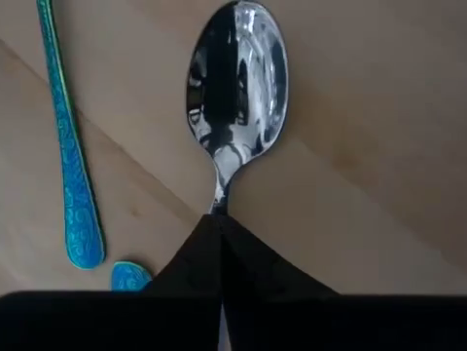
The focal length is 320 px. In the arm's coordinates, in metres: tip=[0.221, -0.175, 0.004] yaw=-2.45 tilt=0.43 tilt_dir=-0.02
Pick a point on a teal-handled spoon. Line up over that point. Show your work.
Teal-handled spoon: at (82, 224)
Where the gripper would land: (231, 224)
Offset right in the image: about -0.066 m
Offset up in the image: about -0.003 m
Image right, in the arm's axes = (cos(yaw), sin(yaw)) = (cos(-2.45), sin(-2.45)) = (-0.770, -0.638)
Image up, in the arm's axes = (-sin(yaw), cos(yaw)) = (0.638, -0.770)
Move = offset right * image right + offset up * image up = -0.066 * (-0.770, -0.638) + (-0.003) * (0.638, -0.770) = (0.049, 0.044) m
Goal = tip + move = (0.221, -0.175) + (0.049, 0.044) = (0.270, -0.131) m
Distance to move = sqrt(0.049^2 + 0.044^2) = 0.066 m
Lined up to begin with (within 0.02 m)? 0.066 >= 0.02, so no
